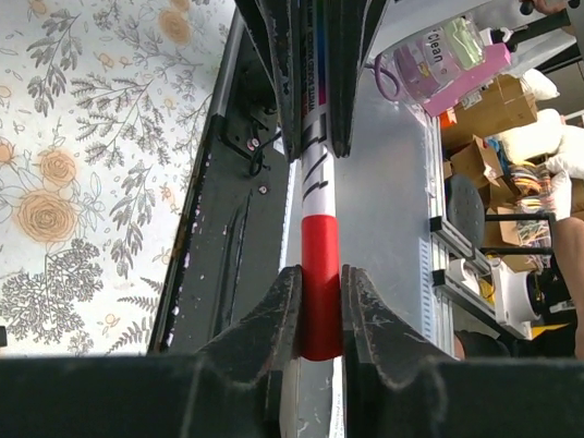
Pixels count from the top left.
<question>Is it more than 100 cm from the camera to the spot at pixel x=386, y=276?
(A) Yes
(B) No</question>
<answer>B</answer>
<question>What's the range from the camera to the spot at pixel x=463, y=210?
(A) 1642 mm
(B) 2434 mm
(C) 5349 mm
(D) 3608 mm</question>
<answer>A</answer>
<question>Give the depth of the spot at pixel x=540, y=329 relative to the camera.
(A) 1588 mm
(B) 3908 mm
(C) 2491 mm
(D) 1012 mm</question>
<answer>D</answer>
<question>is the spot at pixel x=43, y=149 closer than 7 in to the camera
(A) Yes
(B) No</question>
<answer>B</answer>
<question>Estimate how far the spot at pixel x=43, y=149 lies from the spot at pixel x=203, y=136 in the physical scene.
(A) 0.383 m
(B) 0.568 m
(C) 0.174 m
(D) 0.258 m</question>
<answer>C</answer>
